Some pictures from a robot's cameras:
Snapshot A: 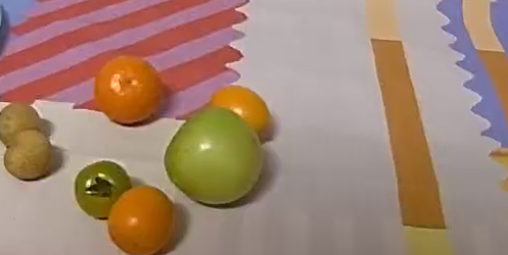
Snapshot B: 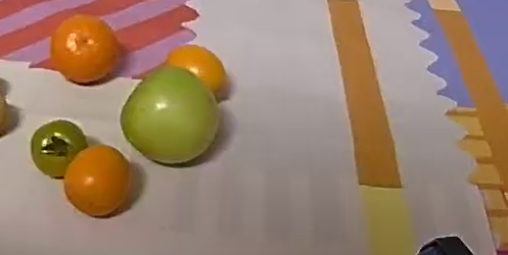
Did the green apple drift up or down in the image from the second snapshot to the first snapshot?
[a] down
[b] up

[a]

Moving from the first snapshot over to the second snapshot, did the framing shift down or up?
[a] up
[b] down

[b]

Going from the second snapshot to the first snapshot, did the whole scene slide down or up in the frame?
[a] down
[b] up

[a]

